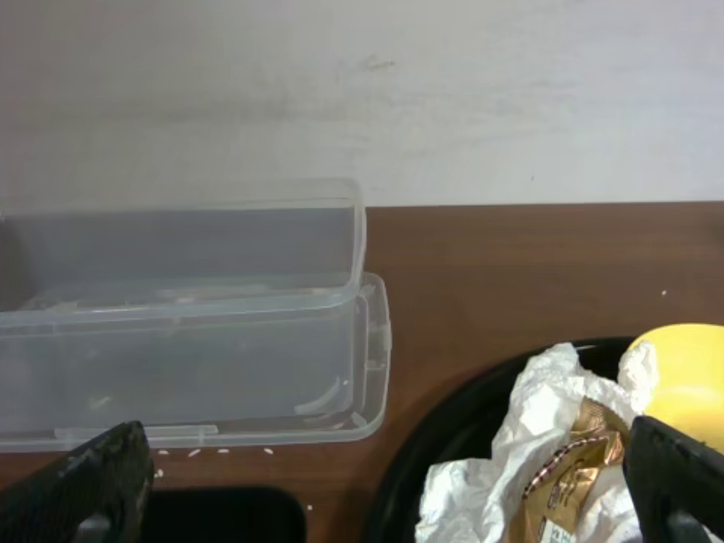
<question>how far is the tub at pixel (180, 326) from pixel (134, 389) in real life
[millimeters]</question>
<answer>About 69 mm.</answer>
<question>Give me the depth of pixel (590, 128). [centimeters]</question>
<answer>56.1 cm.</answer>
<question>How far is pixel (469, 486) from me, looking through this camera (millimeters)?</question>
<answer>The camera is 258 mm from pixel (469, 486).</answer>
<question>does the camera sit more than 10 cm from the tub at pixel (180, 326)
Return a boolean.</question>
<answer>True</answer>
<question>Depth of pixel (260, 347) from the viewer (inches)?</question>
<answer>11.1 in or so.</answer>
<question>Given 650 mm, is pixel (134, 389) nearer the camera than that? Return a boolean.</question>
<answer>True</answer>
